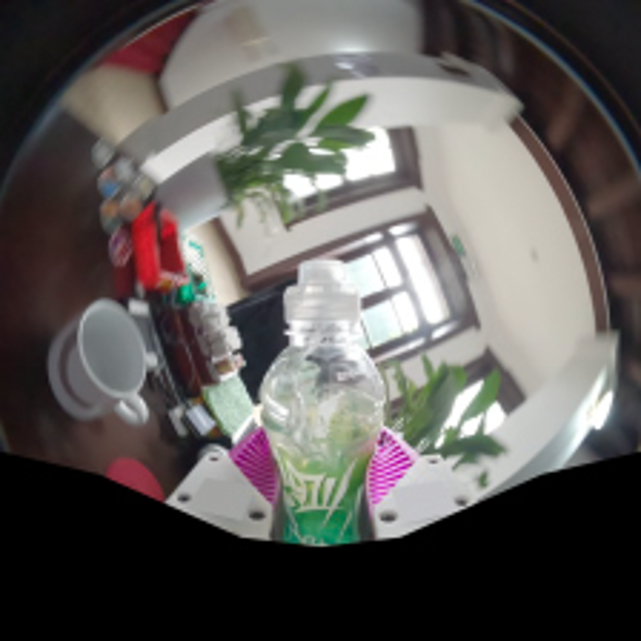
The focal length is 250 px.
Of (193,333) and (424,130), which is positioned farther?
(424,130)

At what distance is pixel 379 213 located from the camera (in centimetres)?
312.5

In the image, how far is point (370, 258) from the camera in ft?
11.085

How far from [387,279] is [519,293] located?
1824 mm

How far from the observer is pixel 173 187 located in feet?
1.351

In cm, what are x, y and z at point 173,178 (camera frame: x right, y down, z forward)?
(-33.0, -31.1, 41.2)

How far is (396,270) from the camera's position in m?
3.352

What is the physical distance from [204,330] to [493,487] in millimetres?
1249

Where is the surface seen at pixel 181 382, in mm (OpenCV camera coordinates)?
(-222, 99, 341)

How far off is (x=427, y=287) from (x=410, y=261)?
44.7cm

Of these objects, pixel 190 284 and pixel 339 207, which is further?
pixel 339 207

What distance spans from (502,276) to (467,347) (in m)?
1.113

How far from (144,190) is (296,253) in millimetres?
2907

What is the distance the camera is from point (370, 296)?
3392 mm

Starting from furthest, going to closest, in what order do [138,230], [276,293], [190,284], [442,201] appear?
[442,201] > [276,293] > [190,284] > [138,230]

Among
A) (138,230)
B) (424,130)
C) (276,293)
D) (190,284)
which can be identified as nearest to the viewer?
(138,230)

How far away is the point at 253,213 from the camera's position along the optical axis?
9.884 feet

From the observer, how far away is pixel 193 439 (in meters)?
0.313

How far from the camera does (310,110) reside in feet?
1.365

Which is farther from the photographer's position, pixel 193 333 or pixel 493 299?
pixel 493 299

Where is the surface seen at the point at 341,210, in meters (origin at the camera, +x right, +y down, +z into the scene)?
(0.264, -1.453, 3.115)

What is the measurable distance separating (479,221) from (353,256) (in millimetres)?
1797

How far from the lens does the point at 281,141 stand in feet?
1.311
